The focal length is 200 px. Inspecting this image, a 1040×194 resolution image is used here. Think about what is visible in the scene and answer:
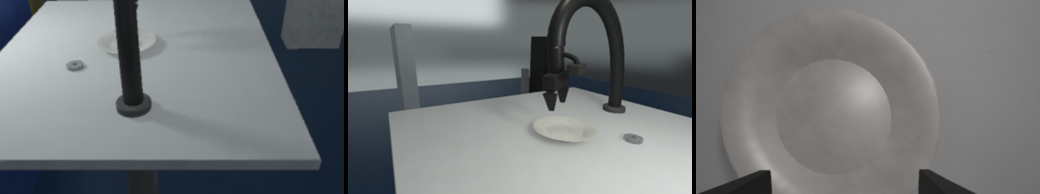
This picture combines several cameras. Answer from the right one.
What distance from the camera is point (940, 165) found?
0.198 meters

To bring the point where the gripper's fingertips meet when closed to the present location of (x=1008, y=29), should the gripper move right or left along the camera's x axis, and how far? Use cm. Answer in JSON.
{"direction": "right", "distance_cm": 14.3}

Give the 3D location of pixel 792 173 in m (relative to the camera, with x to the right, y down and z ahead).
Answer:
(-0.074, 0.074, 0.195)

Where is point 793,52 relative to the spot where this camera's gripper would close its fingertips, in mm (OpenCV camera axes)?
(-57, -87, 77)

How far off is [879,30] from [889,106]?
6.9cm

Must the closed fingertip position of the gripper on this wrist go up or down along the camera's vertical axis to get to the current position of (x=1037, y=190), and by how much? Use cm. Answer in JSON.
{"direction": "down", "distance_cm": 4.5}

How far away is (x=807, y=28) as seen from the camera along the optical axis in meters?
0.179

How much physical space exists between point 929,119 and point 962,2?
113 mm

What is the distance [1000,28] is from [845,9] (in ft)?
0.472

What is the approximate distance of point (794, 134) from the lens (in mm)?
197

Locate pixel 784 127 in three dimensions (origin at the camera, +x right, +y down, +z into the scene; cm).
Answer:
(-8.2, 3.0, 19.7)

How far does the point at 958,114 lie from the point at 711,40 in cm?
25.2

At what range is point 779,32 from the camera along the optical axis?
7.00 inches

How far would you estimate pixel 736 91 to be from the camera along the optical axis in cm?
18.3

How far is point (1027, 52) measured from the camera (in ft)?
0.618

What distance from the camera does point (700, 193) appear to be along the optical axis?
7.3cm

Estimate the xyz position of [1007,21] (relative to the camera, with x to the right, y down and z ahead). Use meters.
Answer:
(0.130, -0.070, 0.187)

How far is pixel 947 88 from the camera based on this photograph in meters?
0.193

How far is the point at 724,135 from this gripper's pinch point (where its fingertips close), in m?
0.139

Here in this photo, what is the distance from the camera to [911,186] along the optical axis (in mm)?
180

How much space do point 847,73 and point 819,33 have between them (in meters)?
0.043
